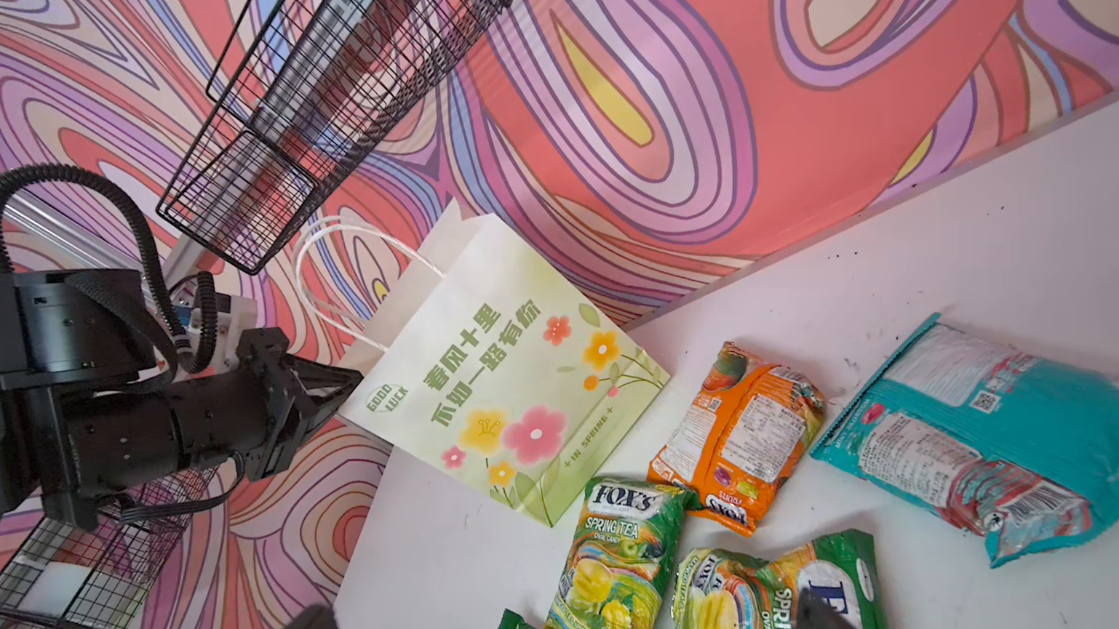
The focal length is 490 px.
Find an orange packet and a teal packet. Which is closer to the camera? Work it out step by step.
Orange packet: at (743, 435), depth ≈ 40.9 cm
Teal packet: at (1024, 445), depth ≈ 28.6 cm
Depths: 28.6 < 40.9
Closer to the camera: teal packet
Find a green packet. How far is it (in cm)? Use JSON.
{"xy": [617, 572], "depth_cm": 41.9}
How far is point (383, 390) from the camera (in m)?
0.43
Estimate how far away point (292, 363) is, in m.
0.40
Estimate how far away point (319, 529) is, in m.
0.89
